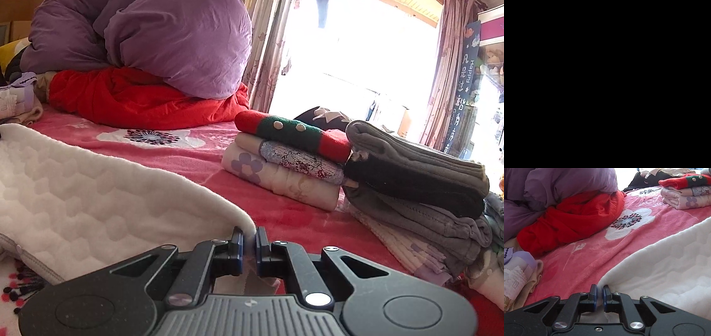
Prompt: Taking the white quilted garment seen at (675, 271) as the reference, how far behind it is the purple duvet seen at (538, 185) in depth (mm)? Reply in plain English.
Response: Approximately 208 mm.

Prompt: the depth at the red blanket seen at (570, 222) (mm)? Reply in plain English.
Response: 404 mm or so.

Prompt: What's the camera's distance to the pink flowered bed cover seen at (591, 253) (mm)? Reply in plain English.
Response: 334 mm, roughly.

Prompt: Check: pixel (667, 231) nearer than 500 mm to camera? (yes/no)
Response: yes

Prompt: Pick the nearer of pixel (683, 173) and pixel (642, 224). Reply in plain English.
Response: pixel (642, 224)

